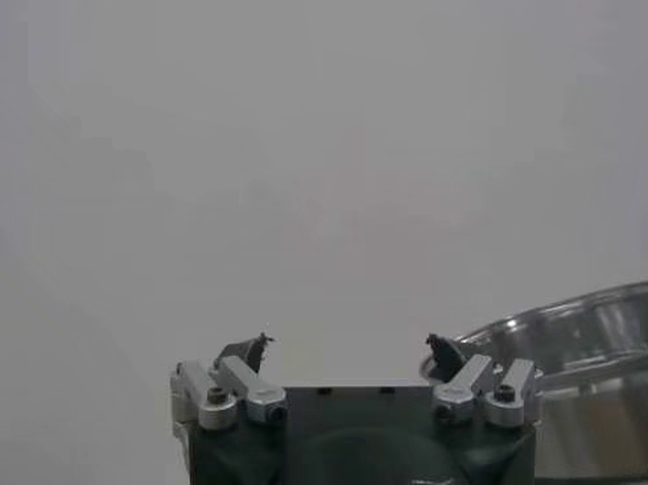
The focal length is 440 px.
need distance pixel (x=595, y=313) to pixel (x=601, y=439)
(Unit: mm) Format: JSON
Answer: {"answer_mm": 281}
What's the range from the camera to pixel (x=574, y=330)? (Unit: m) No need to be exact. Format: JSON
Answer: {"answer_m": 0.51}
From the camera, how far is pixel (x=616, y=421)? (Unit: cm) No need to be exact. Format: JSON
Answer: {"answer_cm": 26}
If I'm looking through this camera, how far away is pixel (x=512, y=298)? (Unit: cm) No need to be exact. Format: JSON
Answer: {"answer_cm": 72}
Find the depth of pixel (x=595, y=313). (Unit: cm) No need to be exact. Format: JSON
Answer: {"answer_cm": 50}
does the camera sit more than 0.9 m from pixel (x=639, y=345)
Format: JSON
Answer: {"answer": false}
